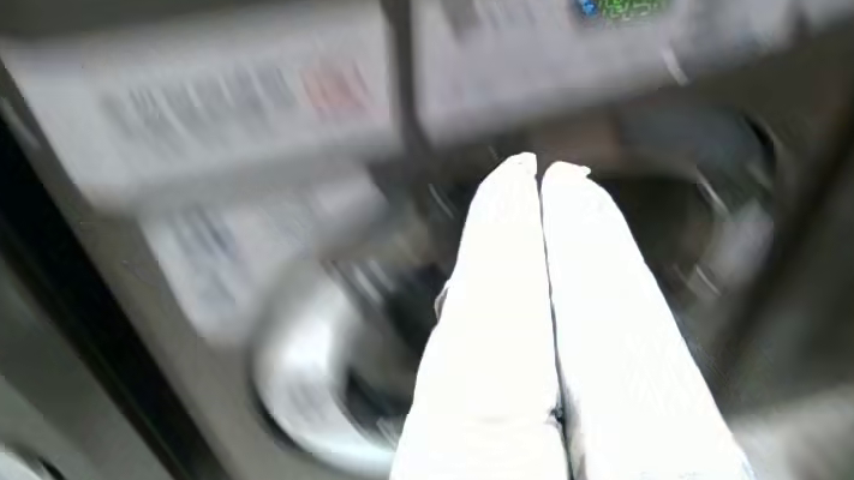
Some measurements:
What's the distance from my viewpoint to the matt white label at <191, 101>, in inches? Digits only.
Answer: 16.8
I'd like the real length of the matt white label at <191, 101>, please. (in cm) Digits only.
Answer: 19.1
